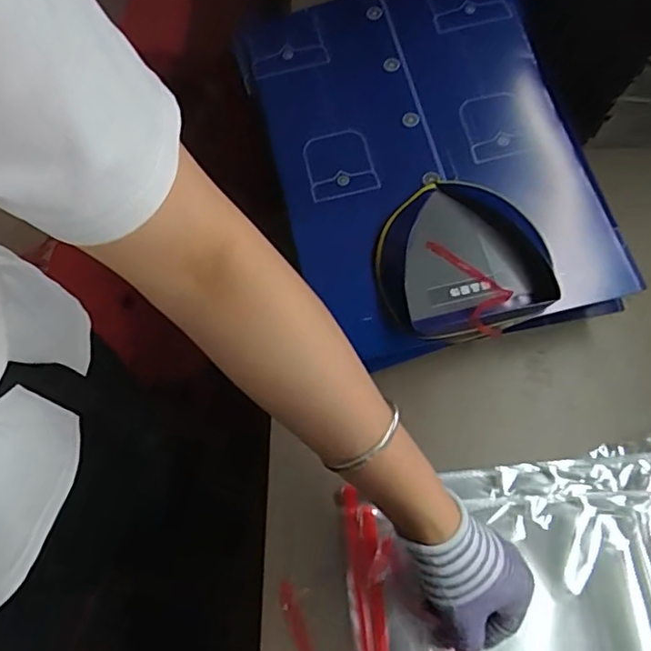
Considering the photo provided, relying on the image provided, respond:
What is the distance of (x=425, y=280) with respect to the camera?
501mm

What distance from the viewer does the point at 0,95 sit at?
18.0 centimetres

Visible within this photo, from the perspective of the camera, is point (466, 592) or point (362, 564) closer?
point (466, 592)

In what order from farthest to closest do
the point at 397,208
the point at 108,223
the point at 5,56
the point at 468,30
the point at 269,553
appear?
the point at 468,30 → the point at 397,208 → the point at 269,553 → the point at 108,223 → the point at 5,56

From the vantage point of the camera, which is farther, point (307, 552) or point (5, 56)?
point (307, 552)

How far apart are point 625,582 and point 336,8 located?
0.60 metres

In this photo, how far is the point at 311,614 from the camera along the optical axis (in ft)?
1.54

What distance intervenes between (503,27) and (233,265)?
0.46 m

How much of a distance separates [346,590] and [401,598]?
0.04 meters

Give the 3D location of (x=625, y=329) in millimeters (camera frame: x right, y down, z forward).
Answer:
(295, 4, 571)

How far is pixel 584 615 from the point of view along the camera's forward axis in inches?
18.44

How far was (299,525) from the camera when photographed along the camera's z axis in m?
0.48

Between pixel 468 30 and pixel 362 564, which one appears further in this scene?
pixel 468 30

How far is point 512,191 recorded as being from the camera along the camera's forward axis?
20.41 inches

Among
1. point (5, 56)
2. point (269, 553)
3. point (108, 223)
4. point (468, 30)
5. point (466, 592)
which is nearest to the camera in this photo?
point (5, 56)

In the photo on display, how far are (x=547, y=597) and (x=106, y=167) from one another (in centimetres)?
46.2

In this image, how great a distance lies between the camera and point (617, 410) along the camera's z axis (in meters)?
0.53

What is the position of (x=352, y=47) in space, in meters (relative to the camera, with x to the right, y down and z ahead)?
(0.028, -0.291, 0.589)

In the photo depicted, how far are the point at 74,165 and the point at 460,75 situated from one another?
468 mm

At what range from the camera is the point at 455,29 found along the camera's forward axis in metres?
0.58

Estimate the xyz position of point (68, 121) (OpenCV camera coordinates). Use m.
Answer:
(-0.092, -0.073, 0.199)

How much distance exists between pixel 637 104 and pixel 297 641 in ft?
1.95

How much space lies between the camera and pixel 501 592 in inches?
15.39
